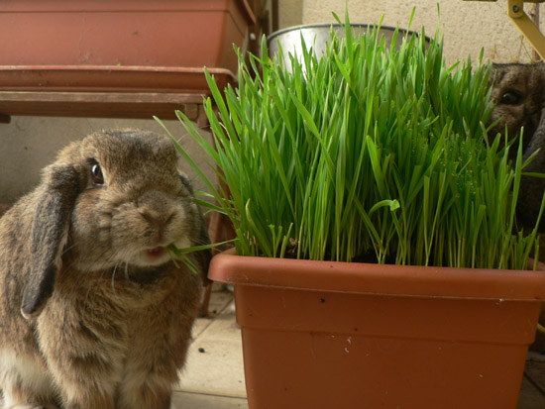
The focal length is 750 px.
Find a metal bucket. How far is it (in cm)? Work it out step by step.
Location: (321, 38)
Endpoints: (268, 44), (428, 38)
Size in the image = sqrt((428 - 268)^2 + (44 - 38)^2) = 160 px
Physical size ≈ 27.0 cm
Distance = focal length * physical size / size in the image = 750 * 27.0 / 160 = 126.6 cm
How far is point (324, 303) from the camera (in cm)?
74.7
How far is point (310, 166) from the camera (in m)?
0.794
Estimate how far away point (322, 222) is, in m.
0.759
